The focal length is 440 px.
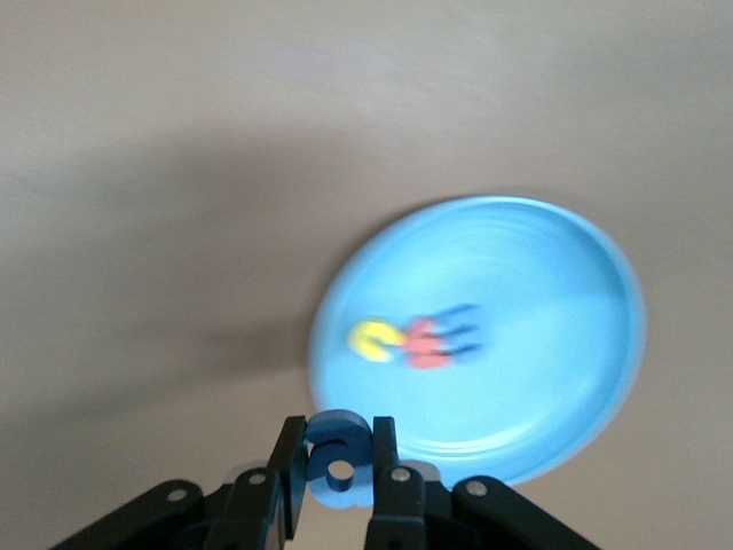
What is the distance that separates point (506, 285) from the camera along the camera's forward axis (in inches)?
10.69

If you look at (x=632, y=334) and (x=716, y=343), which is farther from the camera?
(x=716, y=343)

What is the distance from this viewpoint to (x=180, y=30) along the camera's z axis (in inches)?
8.48

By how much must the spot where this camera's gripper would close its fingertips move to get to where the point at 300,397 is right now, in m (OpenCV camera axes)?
(-0.033, 0.018, 0.123)

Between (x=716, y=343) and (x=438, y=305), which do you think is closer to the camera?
(x=438, y=305)

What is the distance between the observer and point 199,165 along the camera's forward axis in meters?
0.237

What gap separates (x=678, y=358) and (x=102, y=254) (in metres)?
0.373

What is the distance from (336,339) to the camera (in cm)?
26.1

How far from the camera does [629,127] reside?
24.9 cm

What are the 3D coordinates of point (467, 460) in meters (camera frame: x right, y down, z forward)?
(0.067, 0.124, 0.299)

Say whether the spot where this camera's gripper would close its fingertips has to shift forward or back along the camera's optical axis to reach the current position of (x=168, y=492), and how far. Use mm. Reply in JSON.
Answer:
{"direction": "back", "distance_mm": 57}

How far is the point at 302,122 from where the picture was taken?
234mm

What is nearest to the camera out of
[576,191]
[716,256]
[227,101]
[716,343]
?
[227,101]

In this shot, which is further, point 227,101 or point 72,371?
point 72,371

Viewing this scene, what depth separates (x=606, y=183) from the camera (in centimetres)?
25.9

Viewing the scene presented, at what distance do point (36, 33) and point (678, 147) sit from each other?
1.131 ft

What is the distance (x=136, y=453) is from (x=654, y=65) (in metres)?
0.390

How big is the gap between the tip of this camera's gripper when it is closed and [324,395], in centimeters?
9.9

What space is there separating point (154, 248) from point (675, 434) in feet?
1.243

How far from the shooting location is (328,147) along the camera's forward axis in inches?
9.42

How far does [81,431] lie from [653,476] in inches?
16.06

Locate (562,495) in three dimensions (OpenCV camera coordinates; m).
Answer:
(0.147, 0.166, 0.333)

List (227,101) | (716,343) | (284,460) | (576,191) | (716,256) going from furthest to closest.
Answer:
(716,343), (716,256), (576,191), (227,101), (284,460)

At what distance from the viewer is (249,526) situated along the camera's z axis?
90mm

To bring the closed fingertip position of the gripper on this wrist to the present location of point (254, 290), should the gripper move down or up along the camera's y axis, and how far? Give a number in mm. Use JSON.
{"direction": "up", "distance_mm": 52}

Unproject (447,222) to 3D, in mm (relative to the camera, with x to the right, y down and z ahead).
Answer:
(44, -30, 248)

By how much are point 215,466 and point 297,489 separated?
0.196 meters
